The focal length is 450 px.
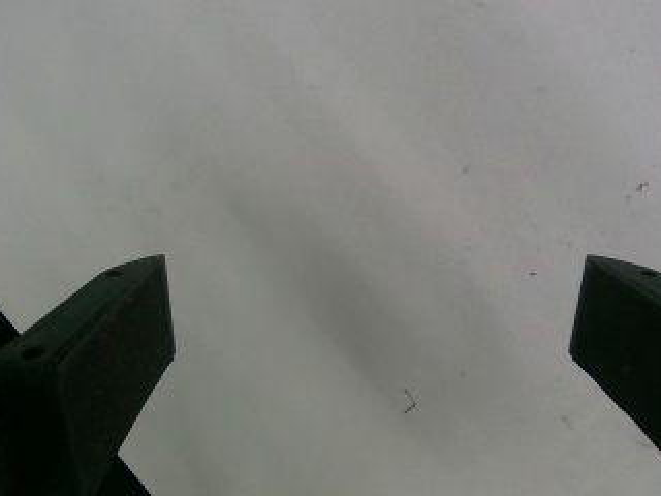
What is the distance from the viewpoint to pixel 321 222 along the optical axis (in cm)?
15.8

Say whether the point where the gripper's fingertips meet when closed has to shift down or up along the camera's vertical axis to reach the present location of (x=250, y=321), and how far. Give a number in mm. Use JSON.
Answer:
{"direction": "down", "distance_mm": 20}

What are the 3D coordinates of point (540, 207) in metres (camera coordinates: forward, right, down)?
(0.151, 0.071, -0.014)

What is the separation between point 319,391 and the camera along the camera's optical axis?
0.163 meters

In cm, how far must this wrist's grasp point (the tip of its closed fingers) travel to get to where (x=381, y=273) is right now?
4.6

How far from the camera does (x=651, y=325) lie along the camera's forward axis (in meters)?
0.075

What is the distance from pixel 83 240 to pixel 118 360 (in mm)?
109

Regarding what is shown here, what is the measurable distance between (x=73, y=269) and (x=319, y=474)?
0.119 metres

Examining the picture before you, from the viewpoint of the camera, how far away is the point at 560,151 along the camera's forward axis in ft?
0.490

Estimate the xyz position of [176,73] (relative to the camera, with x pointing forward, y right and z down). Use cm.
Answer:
(15.7, -5.4, -6.1)

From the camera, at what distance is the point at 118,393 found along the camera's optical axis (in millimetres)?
74

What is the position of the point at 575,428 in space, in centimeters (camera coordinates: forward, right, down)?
(15.7, 8.6, 6.3)

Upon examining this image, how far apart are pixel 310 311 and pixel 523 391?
80 mm

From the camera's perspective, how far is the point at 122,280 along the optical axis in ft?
0.268

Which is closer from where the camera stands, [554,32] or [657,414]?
[657,414]

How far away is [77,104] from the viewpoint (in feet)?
0.528

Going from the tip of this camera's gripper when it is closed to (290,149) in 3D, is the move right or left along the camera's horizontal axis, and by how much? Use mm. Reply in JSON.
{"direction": "left", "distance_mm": 23}

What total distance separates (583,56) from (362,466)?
0.526 ft

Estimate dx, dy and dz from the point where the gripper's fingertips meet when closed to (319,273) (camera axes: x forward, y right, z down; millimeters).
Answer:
(47, -13, 3)

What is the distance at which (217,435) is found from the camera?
0.167 metres

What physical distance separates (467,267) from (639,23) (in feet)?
0.314

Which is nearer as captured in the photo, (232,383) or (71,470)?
(71,470)

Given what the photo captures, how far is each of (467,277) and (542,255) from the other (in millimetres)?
26

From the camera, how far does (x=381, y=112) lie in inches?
6.02

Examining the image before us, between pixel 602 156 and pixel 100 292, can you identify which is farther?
pixel 602 156
